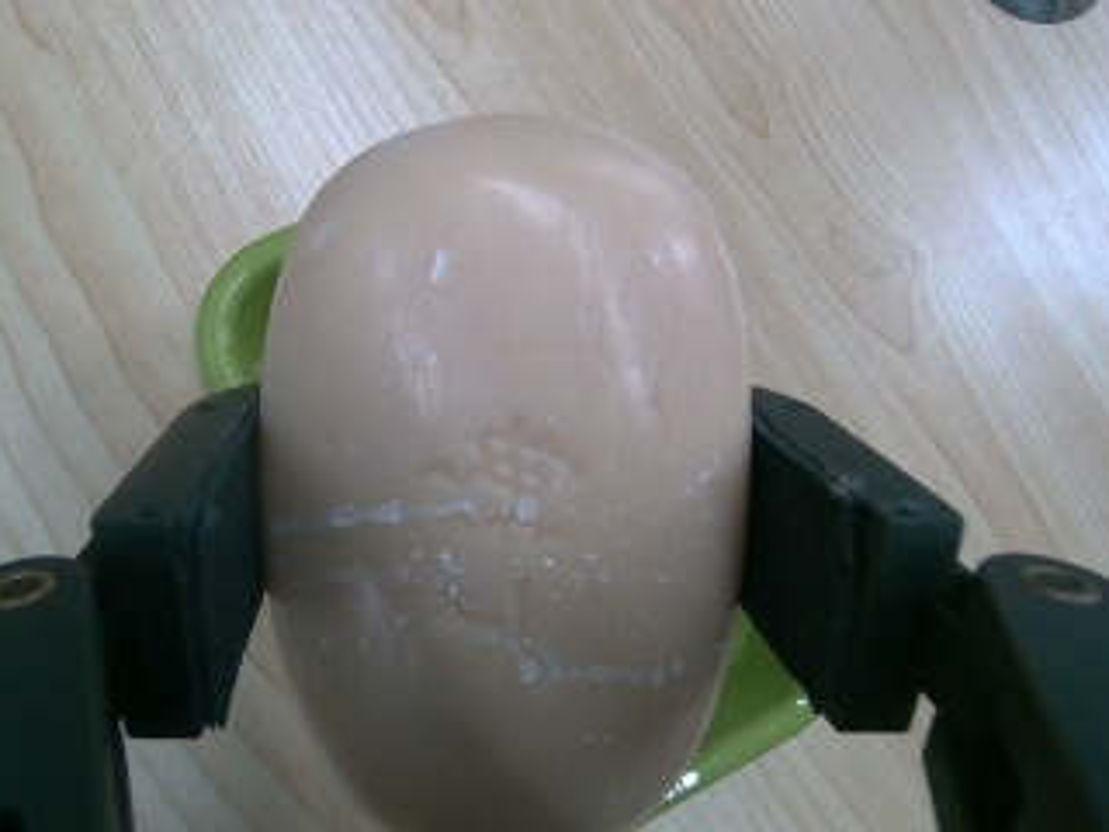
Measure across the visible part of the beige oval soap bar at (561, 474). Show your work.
Actual size ≈ 5.6 cm
Edge pixels: (265, 474), (746, 474)
Size in the image = 746 − 265 = 481 px
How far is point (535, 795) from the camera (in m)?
0.085
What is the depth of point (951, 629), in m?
0.069
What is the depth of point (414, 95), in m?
0.187
